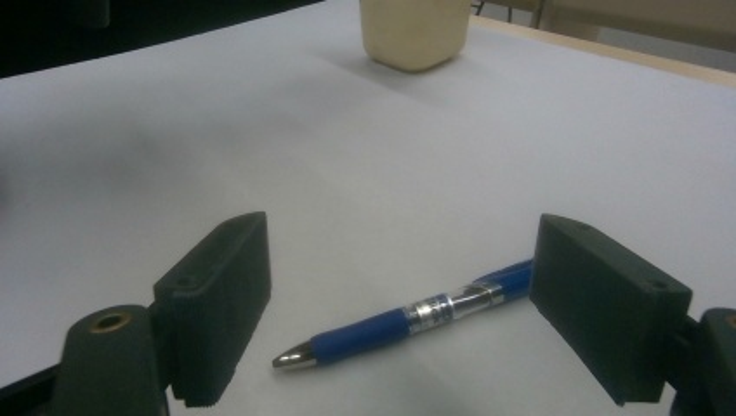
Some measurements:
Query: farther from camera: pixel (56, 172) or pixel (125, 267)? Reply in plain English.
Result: Ranking pixel (56, 172) and pixel (125, 267) by depth, the farther comes out as pixel (56, 172).
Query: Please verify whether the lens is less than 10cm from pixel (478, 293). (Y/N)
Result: N.
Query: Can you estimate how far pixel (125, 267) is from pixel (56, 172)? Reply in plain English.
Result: Between pixel (56, 172) and pixel (125, 267), the distance is 13.0cm.
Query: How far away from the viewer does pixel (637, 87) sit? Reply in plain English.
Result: From the lens, pixel (637, 87) is about 31.3cm away.
